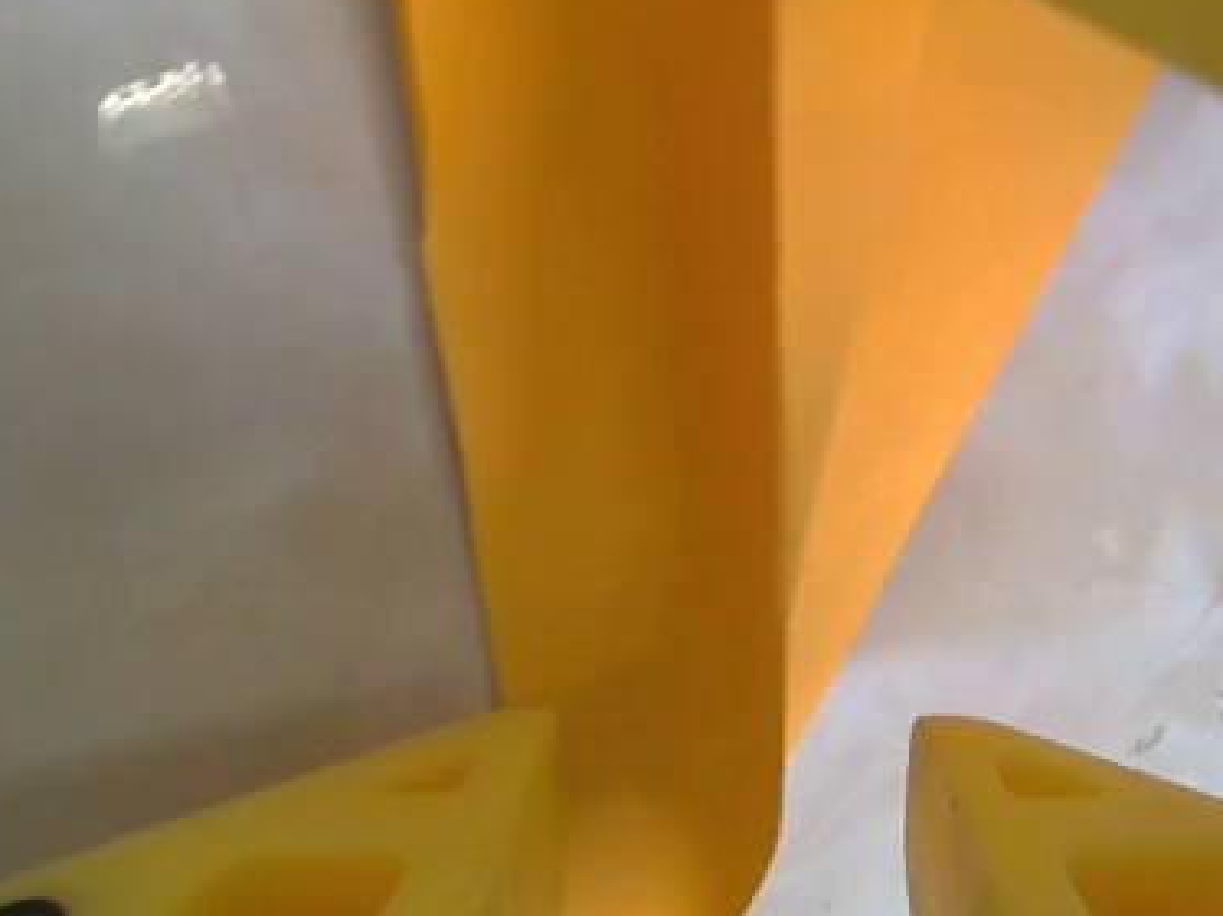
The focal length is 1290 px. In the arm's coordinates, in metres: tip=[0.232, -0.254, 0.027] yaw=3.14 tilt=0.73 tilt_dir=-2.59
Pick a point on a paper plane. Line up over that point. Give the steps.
Paper plane: at (593, 332)
Going straight down, the gripper lands at: (655, 723)
Gap right in the image ≈ -0.005 m
Gap up in the image ≈ 0.032 m
Image right, in the arm's axes = (cos(yaw), sin(yaw)) = (cos(3.14), sin(3.14)) = (-1.000, 0.002)
Image up, in the arm's axes = (-sin(yaw), cos(yaw)) = (-0.002, -1.000)
Move = gap right × image right + gap up × image up = -0.005 × (-1.000, 0.002) + 0.032 × (-0.002, -1.000) = (0.005, -0.032) m
Goal = tip + move = (0.232, -0.254) + (0.005, -0.032) = (0.237, -0.286) m
Distance to move = √(0.005² + (-0.032)²) = 0.032 m
Lined up to begin with (within 0.02 m)? 0.032 ≥ 0.02, so no
